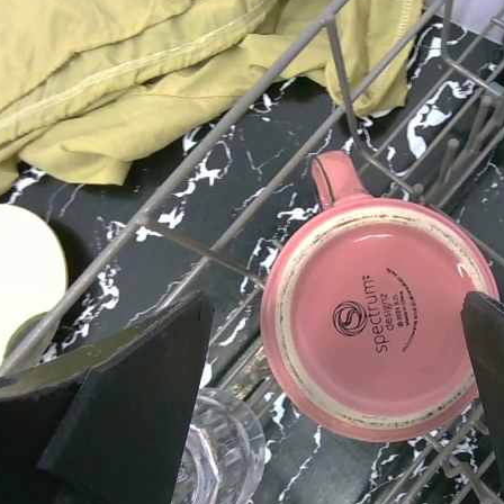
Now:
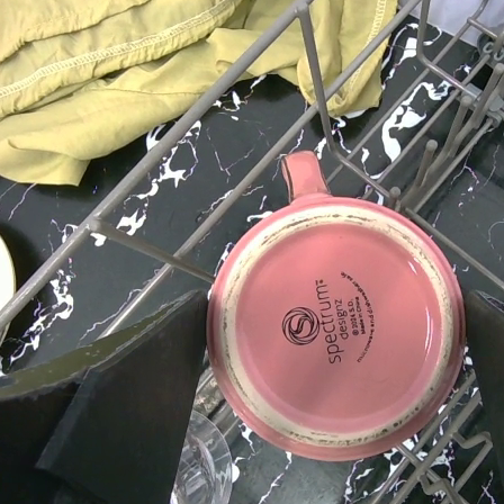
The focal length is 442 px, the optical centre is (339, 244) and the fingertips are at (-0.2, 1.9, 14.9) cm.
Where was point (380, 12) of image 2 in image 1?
[406, 14]
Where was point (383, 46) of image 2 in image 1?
[408, 47]
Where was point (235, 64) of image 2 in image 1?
[270, 70]
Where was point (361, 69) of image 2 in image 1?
[387, 70]
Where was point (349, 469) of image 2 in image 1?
[375, 455]
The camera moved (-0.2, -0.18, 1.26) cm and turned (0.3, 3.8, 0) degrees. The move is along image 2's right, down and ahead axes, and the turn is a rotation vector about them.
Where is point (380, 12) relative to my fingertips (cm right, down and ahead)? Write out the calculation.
In image 1: (406, 14)
Lens distortion: small
Without the rotation = (406, 14) rotated by (-0.3, -3.8, 0) degrees = (376, 19)
Disparity in y = 19 - 12 = 7 px, too small to triangulate
Depth by eye: about 31.6 cm
Right of the camera = (x - centre x) * depth / focal length = (380 - 339) * 31.6 / 442 = 2.9 cm
Down from the camera = (y - centre y) * depth / focal length = (12 - 244) * 31.6 / 442 = -16.6 cm
From the fingertips = (right, down, depth) - fingertips = (2.9, -16.6, 31.6) - (-0.2, 1.9, 14.9) = (3.1, -18.5, 16.7) cm
Would the fingertips close on that exact spot? no
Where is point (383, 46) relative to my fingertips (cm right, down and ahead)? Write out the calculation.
In image 1: (408, 47)
Lens distortion: small
Without the rotation = (408, 47) rotated by (-0.3, -3.8, 0) degrees = (378, 51)
Disparity in x = 378 - 383 = -5 px, too small to triangulate
Depth by eye: about 31.4 cm
Right of the camera = (x - centre x) * depth / focal length = (383 - 339) * 31.4 / 442 = 3.1 cm
Down from the camera = (y - centre y) * depth / focal length = (46 - 244) * 31.4 / 442 = -14.1 cm
From the fingertips = (right, down, depth) - fingertips = (3.1, -14.1, 31.4) - (-0.2, 1.9, 14.9) = (3.3, -16.0, 16.5) cm
Would the fingertips close on that exact spot? no
